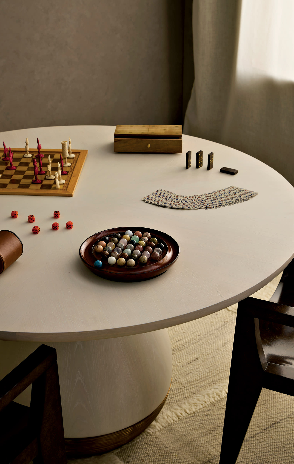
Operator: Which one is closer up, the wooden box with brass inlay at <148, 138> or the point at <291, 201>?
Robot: the point at <291, 201>
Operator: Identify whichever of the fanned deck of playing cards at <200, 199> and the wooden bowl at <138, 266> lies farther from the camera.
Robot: the fanned deck of playing cards
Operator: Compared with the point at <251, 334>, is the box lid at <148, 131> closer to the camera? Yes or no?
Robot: no
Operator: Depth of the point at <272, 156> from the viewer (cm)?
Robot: 335.0cm
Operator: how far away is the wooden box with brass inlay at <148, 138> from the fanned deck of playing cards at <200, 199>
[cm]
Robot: 52.2cm
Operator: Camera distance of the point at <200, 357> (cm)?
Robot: 251.8cm
